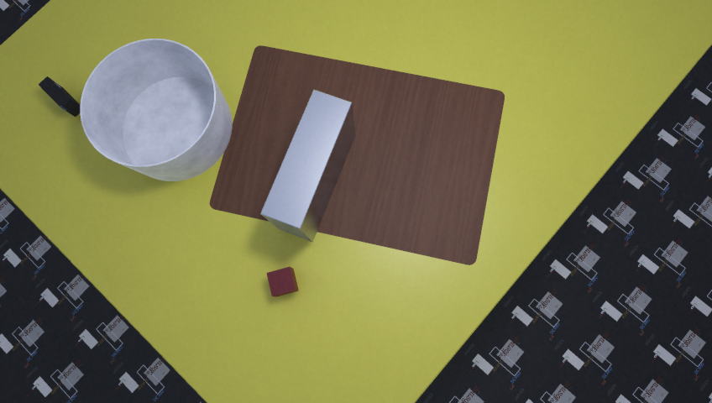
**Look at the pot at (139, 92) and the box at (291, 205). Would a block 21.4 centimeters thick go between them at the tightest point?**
no

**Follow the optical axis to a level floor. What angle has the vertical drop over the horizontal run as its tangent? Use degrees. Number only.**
77

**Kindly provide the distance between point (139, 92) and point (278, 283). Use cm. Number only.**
38.7

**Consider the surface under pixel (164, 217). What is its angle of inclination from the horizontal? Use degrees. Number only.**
0

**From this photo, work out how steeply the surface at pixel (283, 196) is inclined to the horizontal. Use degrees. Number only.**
0

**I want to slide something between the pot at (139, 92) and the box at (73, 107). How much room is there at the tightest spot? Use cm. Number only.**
6.7

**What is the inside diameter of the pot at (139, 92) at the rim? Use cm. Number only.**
18.5

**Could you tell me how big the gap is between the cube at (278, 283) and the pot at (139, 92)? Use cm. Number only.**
18.9

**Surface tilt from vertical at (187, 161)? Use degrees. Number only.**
4

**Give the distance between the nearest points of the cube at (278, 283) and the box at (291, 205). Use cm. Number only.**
4.6

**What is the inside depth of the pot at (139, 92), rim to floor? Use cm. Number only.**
10.0

